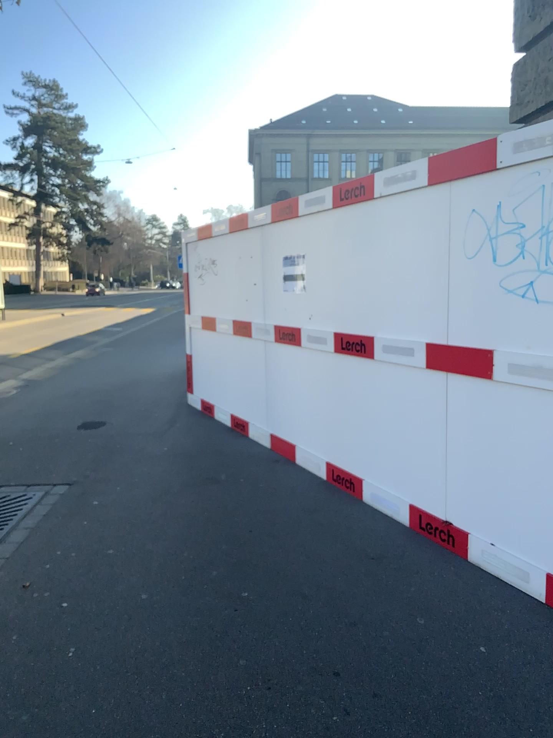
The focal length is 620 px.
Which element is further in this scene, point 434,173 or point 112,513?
point 112,513

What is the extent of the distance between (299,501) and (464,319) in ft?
5.67

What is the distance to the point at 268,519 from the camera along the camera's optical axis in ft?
12.8

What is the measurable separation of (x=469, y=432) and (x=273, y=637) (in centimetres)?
143

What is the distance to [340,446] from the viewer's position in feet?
14.6

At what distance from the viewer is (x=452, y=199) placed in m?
3.18

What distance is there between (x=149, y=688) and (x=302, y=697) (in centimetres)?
57

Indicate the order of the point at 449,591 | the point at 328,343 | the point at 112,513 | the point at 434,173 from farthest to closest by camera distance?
1. the point at 328,343
2. the point at 112,513
3. the point at 434,173
4. the point at 449,591

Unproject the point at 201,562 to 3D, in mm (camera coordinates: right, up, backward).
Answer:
(-396, -1079, -3307)

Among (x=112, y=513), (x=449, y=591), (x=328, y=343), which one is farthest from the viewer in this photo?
(x=328, y=343)

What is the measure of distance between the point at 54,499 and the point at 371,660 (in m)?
2.74

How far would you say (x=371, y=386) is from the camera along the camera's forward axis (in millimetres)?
4031

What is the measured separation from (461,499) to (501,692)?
3.91 feet

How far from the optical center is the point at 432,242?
338 centimetres

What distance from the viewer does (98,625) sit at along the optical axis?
273cm

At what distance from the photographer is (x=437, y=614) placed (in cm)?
273

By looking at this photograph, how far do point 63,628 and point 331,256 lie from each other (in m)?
2.86

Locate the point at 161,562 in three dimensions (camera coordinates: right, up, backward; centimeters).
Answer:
(-61, -108, -332)

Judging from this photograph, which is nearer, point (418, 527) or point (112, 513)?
point (418, 527)

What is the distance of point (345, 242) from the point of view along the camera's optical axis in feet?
13.7

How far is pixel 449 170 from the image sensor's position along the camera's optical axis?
3.16 m

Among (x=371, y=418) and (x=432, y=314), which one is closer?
(x=432, y=314)

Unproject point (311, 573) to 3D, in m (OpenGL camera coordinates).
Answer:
(0.18, -1.09, -3.14)
